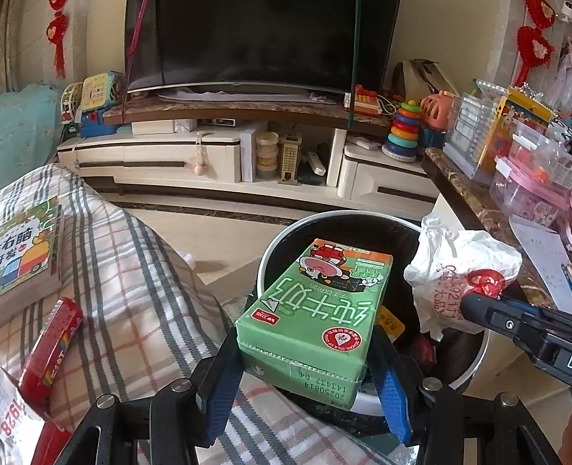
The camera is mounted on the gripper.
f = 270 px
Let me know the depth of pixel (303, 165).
122 cm
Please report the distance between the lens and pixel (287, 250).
24 cm
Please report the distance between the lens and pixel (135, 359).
16 cm
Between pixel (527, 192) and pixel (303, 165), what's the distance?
95 cm
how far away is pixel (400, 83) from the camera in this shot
102 cm
